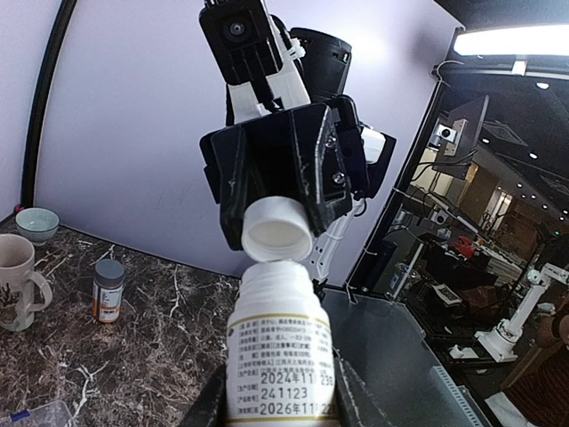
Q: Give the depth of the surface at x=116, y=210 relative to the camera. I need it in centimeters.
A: Approx. 74.8 cm
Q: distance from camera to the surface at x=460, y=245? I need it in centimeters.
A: Approx. 357.9 cm
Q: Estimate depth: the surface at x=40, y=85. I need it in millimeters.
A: Approx. 567 mm
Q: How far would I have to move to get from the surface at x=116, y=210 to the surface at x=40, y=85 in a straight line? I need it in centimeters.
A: Approx. 40.4 cm
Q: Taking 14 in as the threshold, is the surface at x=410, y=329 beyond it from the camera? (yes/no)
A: Yes
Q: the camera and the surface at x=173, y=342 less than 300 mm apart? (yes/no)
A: No
